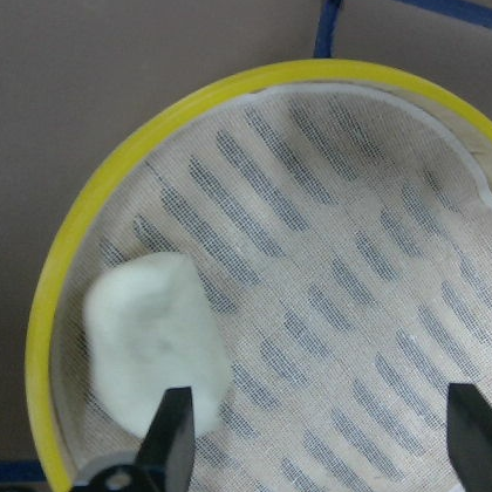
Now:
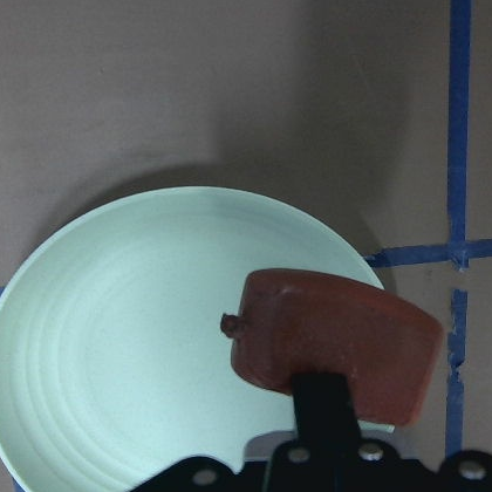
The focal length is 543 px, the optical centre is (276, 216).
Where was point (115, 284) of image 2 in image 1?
out of view
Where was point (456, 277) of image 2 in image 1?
out of view
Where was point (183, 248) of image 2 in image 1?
out of view
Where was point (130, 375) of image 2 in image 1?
out of view
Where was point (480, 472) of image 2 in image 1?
on the gripper
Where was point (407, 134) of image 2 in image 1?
out of view
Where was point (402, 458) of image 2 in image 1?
on the gripper
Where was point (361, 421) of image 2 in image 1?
on the gripper
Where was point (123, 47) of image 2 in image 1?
out of view
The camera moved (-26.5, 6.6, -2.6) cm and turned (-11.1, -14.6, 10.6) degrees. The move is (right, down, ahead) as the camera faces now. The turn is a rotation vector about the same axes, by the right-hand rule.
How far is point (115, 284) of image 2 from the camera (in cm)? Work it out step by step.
Same point in image 1: out of view, so can't triangulate
Depth: about 26.6 cm
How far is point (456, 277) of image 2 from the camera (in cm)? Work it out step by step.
Same point in image 1: out of view, so can't triangulate
Depth: about 28.9 cm
